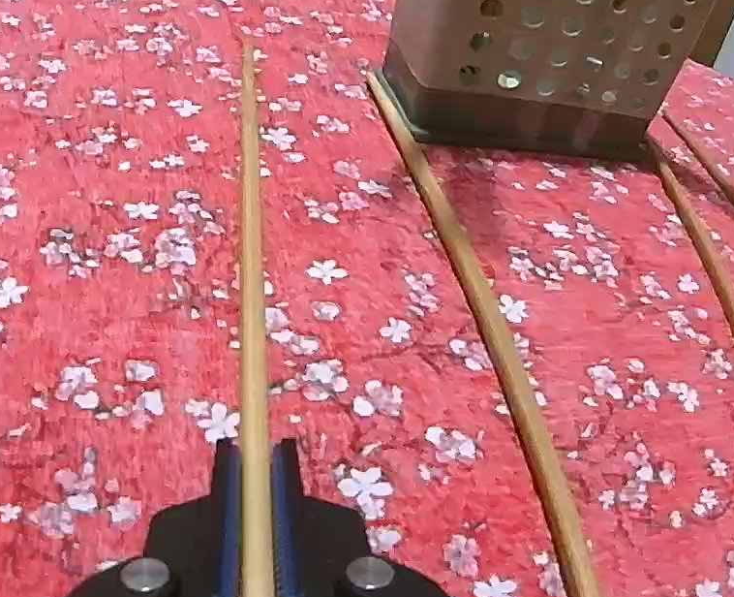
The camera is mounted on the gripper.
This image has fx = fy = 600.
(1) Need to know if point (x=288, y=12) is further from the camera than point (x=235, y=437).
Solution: yep
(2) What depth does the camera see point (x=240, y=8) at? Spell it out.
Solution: two hundred eighty-two millimetres
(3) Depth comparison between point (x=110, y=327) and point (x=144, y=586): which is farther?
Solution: point (x=110, y=327)
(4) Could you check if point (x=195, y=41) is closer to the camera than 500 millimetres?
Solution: yep
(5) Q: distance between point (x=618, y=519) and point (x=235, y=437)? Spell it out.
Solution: one hundred two millimetres
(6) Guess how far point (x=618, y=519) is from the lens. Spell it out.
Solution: one hundred forty-one millimetres
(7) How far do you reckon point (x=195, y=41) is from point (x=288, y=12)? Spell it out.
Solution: sixty-two millimetres
